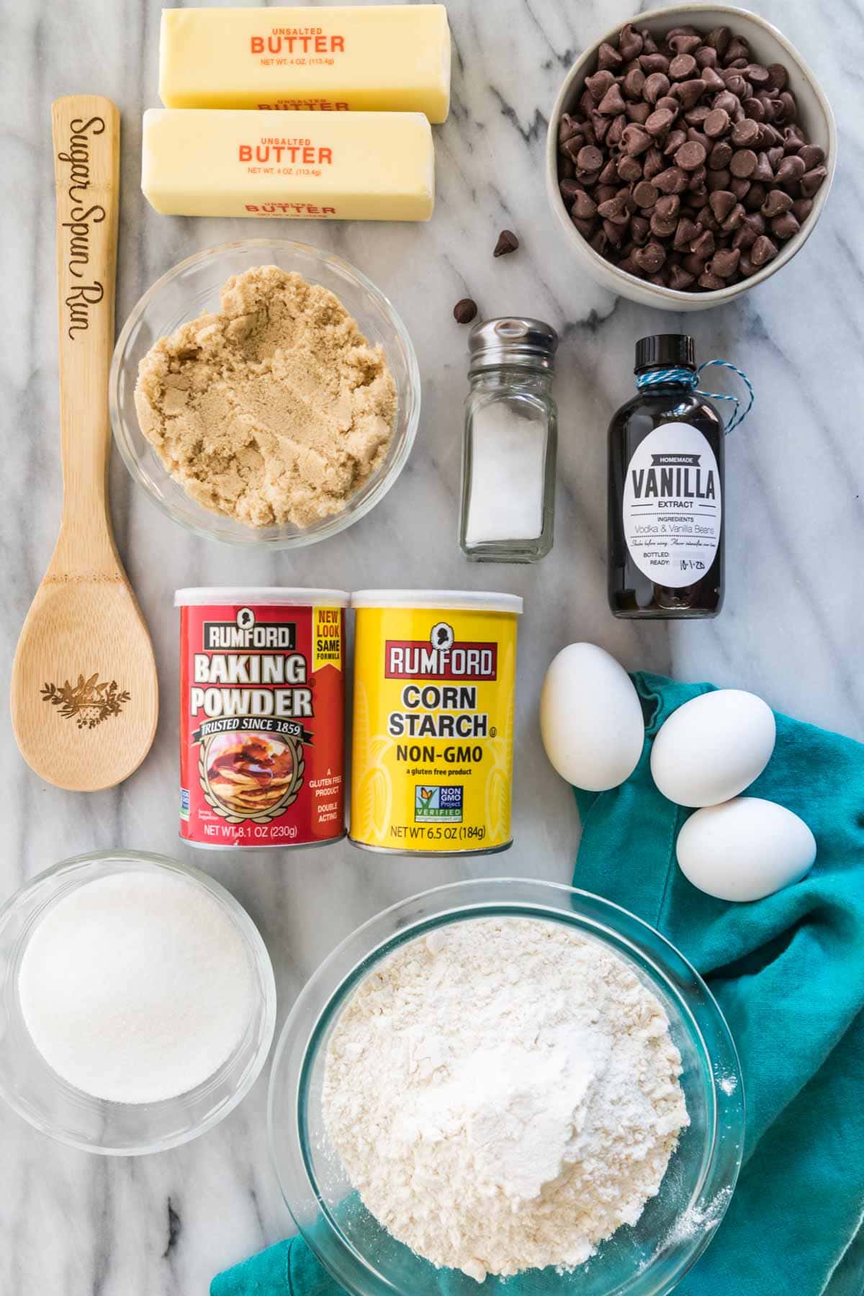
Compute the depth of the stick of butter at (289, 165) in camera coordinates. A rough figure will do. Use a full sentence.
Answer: The z-distance from the camera to the stick of butter at (289, 165) is 526 millimetres.
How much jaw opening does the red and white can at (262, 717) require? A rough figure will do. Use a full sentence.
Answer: Side to side, the width of the red and white can at (262, 717) is about 62 millimetres.
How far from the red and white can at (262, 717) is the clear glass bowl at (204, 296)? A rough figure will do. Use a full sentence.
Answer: A straight line from the clear glass bowl at (204, 296) to the red and white can at (262, 717) would be 193 millimetres long.
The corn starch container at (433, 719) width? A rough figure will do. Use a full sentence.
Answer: Edge to edge, the corn starch container at (433, 719) spans 60 millimetres.
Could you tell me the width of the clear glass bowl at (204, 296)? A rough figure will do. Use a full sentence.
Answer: Edge to edge, the clear glass bowl at (204, 296) spans 131 millimetres.
